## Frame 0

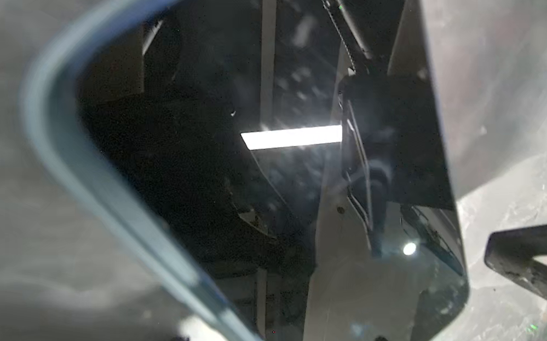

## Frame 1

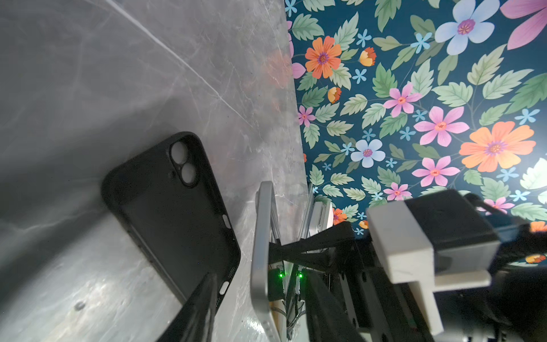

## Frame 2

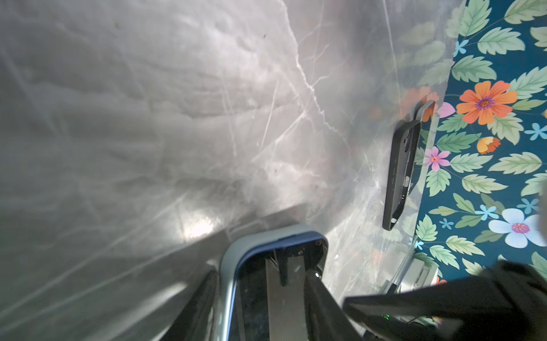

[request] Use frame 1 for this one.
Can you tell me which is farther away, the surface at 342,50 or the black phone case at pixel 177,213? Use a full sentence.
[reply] Between the black phone case at pixel 177,213 and the surface at 342,50, the one that lies farther from the camera is the surface at 342,50.
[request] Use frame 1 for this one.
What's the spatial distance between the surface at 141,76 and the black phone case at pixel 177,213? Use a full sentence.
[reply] The black phone case at pixel 177,213 lies at a distance from the surface at 141,76 of about 3.7 inches.
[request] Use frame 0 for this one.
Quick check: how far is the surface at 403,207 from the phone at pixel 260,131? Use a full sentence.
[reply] The distance from the surface at 403,207 to the phone at pixel 260,131 is 2.2 inches.
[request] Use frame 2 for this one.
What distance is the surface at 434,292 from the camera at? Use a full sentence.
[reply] The camera is separated from the surface at 434,292 by 4.4 inches.
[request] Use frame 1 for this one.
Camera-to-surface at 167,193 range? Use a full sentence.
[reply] The range from the camera to the surface at 167,193 is 5.6 inches.
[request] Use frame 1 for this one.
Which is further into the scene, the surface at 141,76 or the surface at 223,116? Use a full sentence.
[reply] Of the surface at 141,76 and the surface at 223,116, the one sitting further away is the surface at 223,116.
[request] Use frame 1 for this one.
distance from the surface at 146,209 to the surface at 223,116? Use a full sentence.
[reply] The surface at 146,209 and the surface at 223,116 sit about 4.6 inches from each other.
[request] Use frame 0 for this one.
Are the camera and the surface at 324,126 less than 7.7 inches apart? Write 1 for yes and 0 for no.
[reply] 1
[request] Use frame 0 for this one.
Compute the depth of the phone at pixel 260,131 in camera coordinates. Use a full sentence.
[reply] The distance from the camera to the phone at pixel 260,131 is 3.5 inches.
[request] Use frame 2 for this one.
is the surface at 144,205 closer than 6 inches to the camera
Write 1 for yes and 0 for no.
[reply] 1
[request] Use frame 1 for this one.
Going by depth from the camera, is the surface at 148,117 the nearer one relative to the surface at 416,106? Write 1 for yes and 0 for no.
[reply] 1
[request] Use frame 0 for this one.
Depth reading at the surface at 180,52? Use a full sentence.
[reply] The depth of the surface at 180,52 is 2.9 inches.
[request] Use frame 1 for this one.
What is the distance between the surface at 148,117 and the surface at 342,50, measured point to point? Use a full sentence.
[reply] The surface at 148,117 and the surface at 342,50 sit about 19.3 inches from each other.
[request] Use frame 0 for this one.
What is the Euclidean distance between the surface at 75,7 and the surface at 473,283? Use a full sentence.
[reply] distance from the surface at 75,7 to the surface at 473,283 is roughly 8.7 inches
